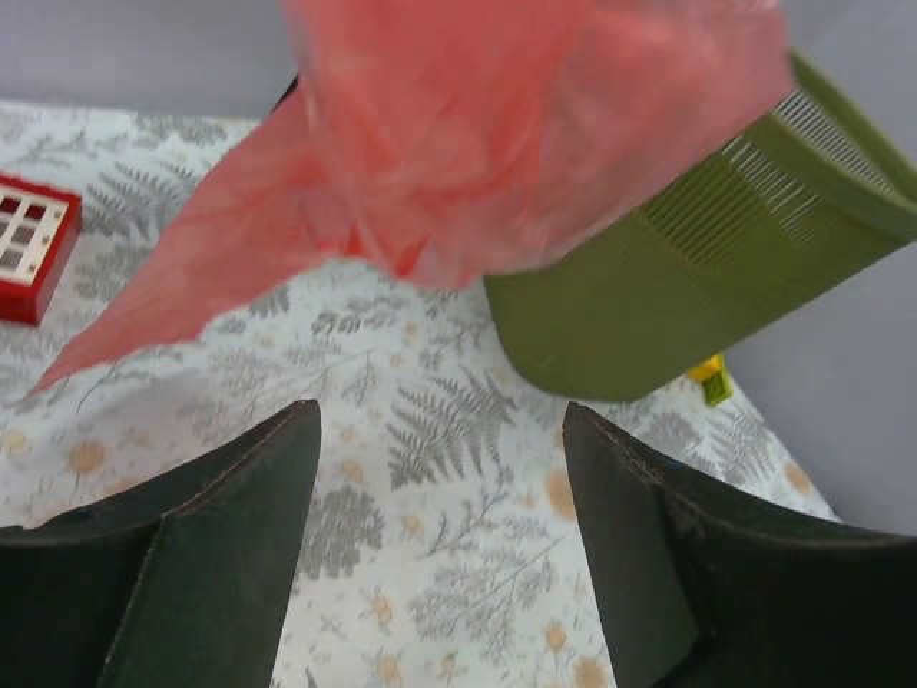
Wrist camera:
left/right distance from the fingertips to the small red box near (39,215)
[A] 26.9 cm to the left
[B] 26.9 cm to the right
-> A
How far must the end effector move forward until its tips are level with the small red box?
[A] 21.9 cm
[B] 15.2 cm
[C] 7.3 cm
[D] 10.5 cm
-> A
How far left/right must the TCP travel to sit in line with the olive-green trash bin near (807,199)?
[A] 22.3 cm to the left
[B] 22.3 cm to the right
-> B
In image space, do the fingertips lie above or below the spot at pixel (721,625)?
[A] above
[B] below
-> A
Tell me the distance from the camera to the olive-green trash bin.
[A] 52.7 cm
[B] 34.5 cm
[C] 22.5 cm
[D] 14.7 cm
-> B
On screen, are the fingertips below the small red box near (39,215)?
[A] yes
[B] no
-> A
